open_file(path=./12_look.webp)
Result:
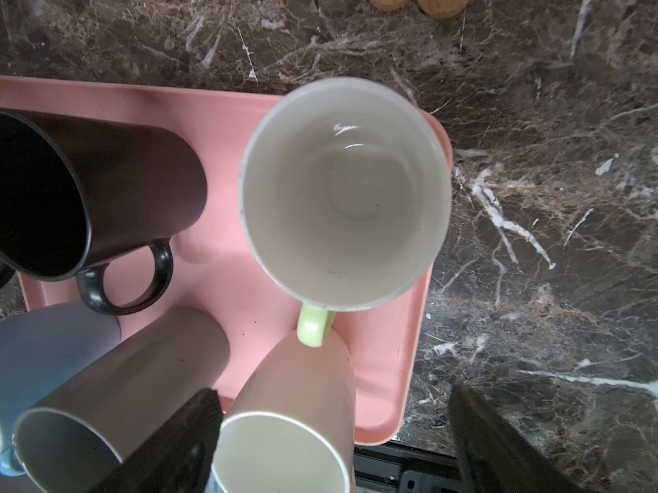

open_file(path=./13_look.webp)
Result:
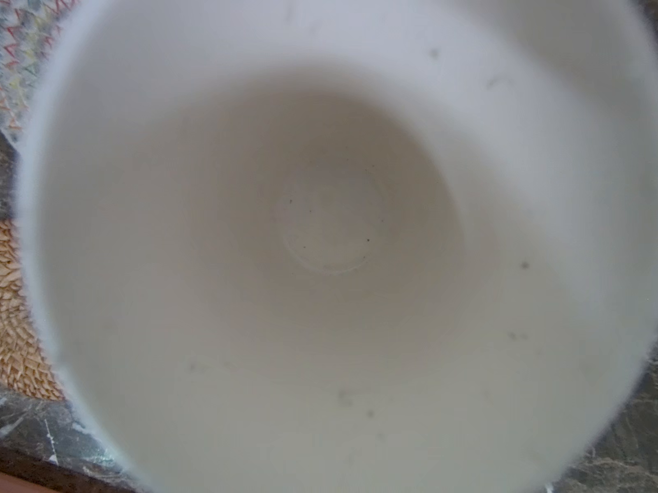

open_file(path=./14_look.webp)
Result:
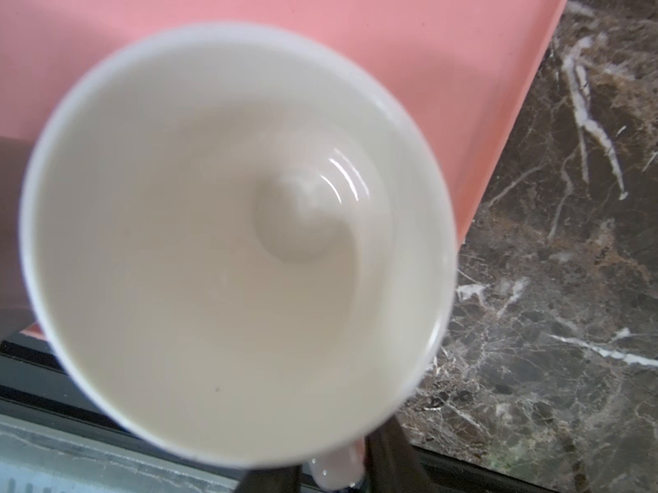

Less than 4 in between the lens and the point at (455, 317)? no
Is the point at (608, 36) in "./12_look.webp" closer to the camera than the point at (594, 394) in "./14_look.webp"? yes
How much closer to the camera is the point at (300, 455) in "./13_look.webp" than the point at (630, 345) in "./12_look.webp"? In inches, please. 5.4
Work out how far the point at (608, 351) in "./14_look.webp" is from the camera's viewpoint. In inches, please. 6.8
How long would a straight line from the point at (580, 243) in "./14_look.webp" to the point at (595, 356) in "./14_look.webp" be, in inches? 2.9
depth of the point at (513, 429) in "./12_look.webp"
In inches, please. 2.8
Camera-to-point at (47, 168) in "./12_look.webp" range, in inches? 6.9
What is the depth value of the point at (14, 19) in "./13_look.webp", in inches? 5.2
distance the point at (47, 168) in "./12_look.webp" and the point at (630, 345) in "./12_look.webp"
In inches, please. 16.4
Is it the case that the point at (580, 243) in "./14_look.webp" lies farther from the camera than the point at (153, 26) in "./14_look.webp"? yes
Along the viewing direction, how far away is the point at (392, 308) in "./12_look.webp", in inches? 8.8
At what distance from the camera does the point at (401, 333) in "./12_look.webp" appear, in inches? 9.0
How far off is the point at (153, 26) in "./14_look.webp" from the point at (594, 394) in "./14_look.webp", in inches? 12.9
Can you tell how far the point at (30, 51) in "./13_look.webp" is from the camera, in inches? 5.3
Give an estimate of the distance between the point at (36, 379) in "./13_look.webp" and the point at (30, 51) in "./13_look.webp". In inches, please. 6.8
